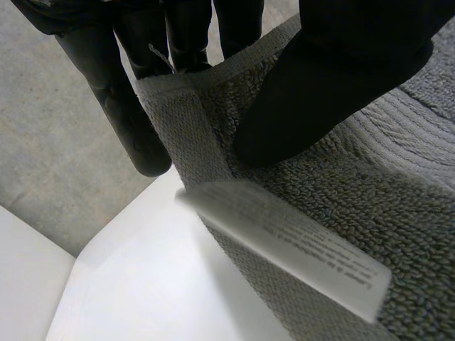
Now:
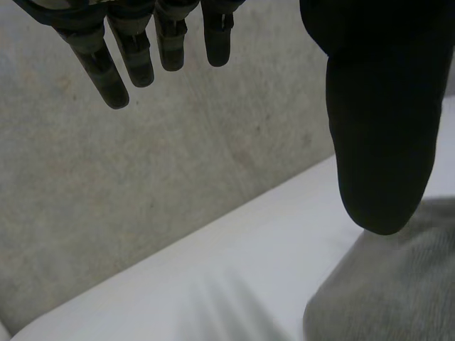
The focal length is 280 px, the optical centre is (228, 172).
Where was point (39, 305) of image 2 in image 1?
[91, 223]
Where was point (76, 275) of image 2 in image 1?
[118, 183]
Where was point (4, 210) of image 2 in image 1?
[8, 124]
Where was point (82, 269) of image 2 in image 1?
[123, 175]
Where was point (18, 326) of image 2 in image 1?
[79, 246]
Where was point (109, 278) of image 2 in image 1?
[155, 178]
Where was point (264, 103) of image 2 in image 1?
out of view
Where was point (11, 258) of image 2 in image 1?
[40, 179]
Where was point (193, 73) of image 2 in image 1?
out of view
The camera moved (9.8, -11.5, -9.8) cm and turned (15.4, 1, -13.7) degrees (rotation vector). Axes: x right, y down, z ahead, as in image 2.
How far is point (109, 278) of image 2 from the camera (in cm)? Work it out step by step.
Match in image 1: (155, 178)
Lens distortion: small
Without the rotation = (155, 178) rotated by (-15.4, -1, 13.7) degrees = (139, 236)
Parallax in y = 236 − 278 = -42 px
Pixels from centre = 236 − 172 = 64 px
Depth = (focal length × move down − pixels from centre × move ahead) ÷ parallax = (280 × (-11.5) − 64 × (-9.8)) ÷ (-42) = (-3220 − (-627.2)) ÷ (-42) = -2592.8 ÷ (-42) = 61.7 cm
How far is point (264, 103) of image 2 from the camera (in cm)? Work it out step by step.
Match in image 1: out of view, so can't triangulate
Depth by eye ≈ 68.8 cm
